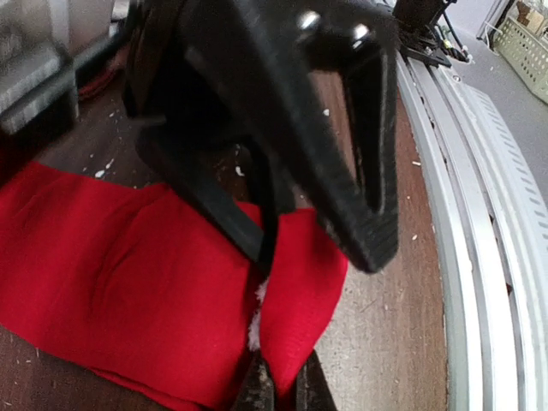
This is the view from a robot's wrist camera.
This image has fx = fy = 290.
Give the 3D distance separating pixel (x=444, y=72) and pixel (x=414, y=29). Round it.
=> About 0.08 meters.
How far does the camera sit from pixel (x=444, y=72)? Round it.
=> About 0.26 meters.
From where the camera sits, does pixel (x=80, y=348) lie nearer than pixel (x=448, y=313)? (yes/no)
=> Yes.
Calculate the distance from pixel (x=442, y=351) to pixel (x=448, y=313). Round it.
=> About 0.02 meters.
How far into the scene is pixel (x=361, y=337), counting from the camera? Round it.
=> About 0.11 meters.
nearer the camera? pixel (x=81, y=205) or pixel (x=414, y=29)
=> Pixel (x=81, y=205).
